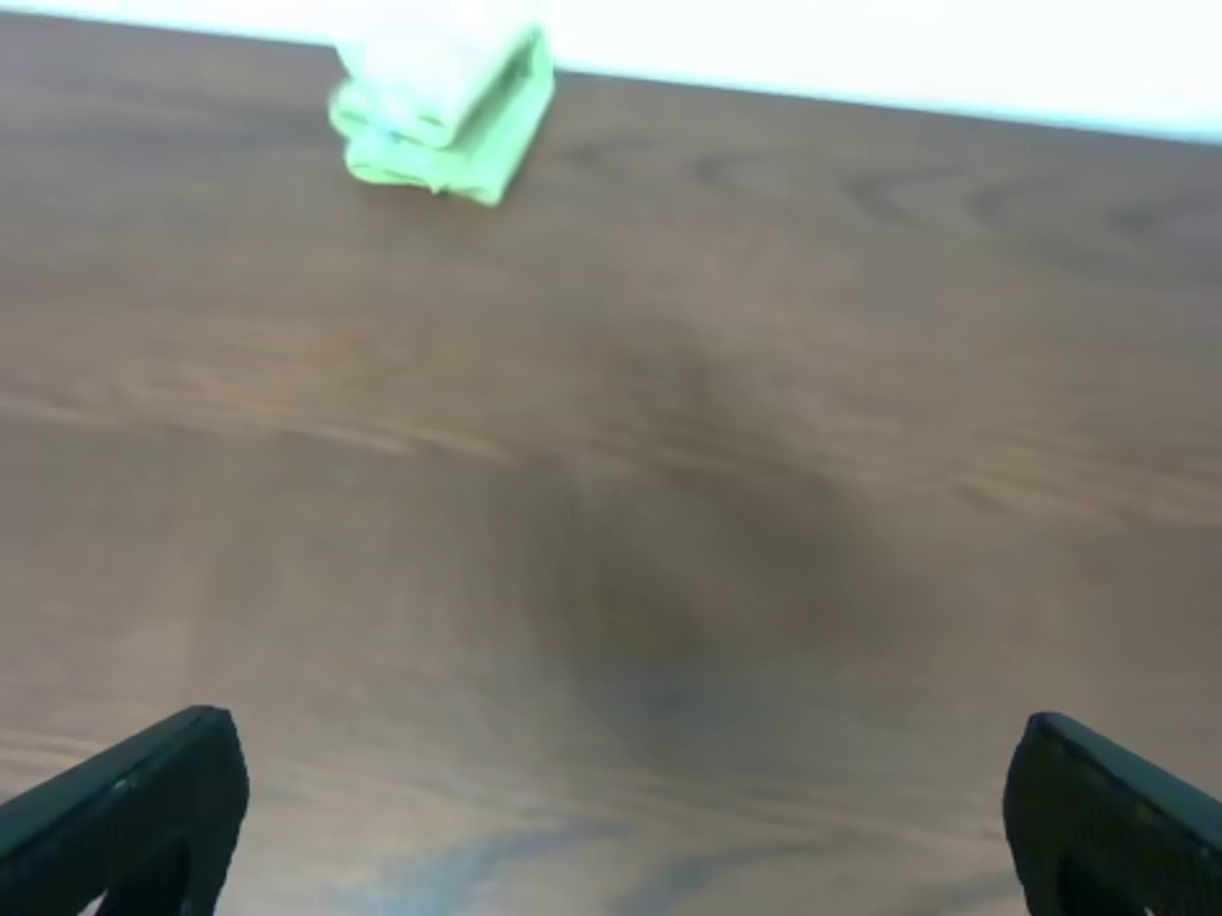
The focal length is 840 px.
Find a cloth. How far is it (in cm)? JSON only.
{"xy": [446, 106], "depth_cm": 52.4}
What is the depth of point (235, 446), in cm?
45.5
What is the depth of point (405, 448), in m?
0.462
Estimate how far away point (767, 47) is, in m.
0.639
